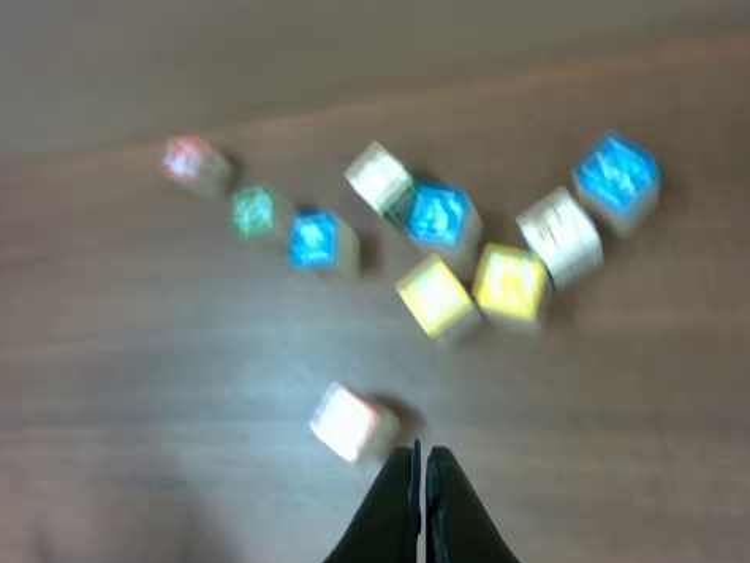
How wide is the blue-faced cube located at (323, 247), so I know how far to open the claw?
approximately 4.3 cm
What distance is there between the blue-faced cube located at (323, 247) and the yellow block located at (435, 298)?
approximately 8.0 cm
